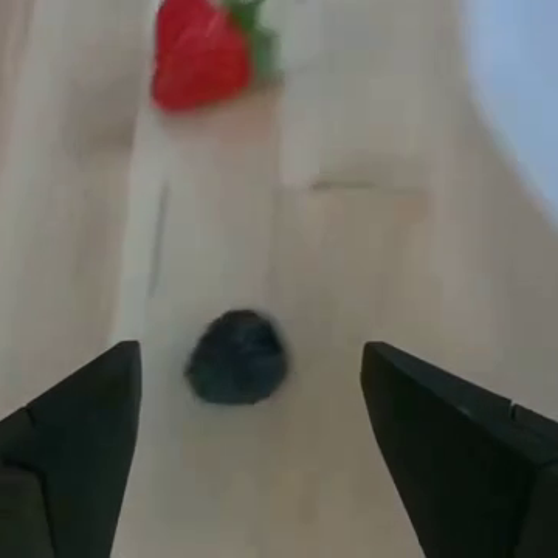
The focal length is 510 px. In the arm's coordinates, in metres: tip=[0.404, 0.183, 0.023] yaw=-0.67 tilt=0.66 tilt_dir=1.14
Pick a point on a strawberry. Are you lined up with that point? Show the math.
Strawberry: pixel (214, 48)
Spot straight below the gripper: (273, 370)
Error right in the picture: about -0.014 m
Error up in the picture: about 0.087 m
Picture right, in the arm's axes = (cos(yaw), sin(yaw)) = (cos(-0.67), sin(-0.67)) = (0.784, -0.621)
Picture up, in the arm's axes = (-sin(yaw), cos(yaw)) = (0.621, 0.784)
Move = error right * picture right + error up * picture up = -0.014 * (0.784, -0.621) + 0.087 * (0.621, 0.784) = (0.043, 0.077) m
Target = tip + move = (0.404, 0.183) + (0.043, 0.077) = (0.447, 0.260) m
Length of the move = sqrt(0.043^2 + 0.077^2) = 0.088 m
Lined up (within 0.02 m)? 0.088 >= 0.02, so no
